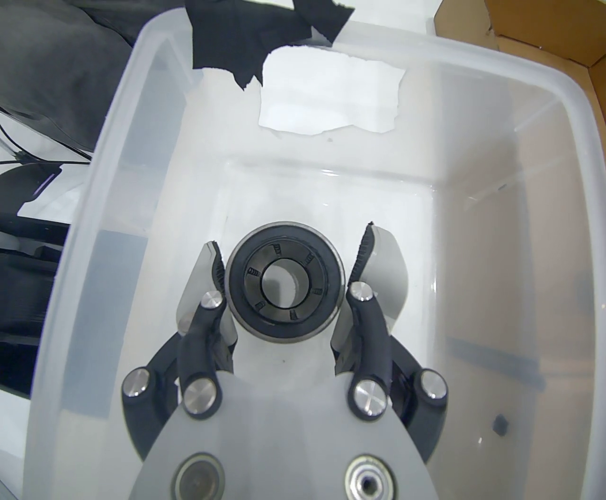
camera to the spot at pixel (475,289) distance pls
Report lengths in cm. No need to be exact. Somewhere near 13 cm.
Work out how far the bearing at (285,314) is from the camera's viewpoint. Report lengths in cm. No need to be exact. Its depth is about 10 cm.
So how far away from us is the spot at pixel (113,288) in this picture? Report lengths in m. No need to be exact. It's 0.08 m away.
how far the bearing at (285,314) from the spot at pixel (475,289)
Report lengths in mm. The distance is about 120 mm.
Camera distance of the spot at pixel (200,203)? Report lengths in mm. It's 174 mm away.
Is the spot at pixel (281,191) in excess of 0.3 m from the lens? no
